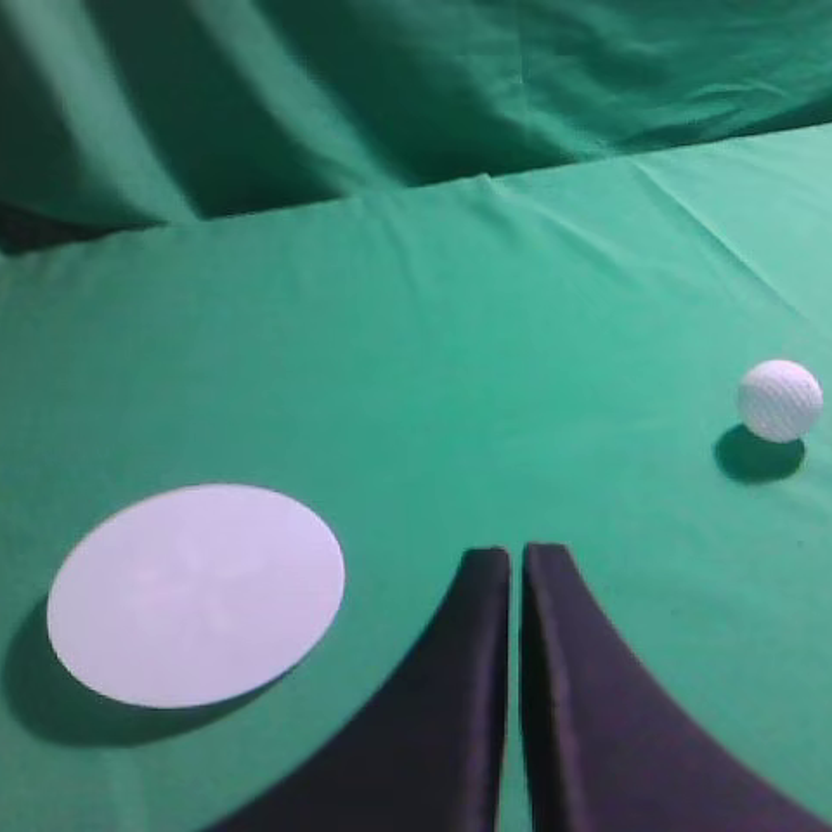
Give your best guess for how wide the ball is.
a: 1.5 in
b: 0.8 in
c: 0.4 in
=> a
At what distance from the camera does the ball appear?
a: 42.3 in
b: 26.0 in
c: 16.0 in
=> c
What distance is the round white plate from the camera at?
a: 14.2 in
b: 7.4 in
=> a
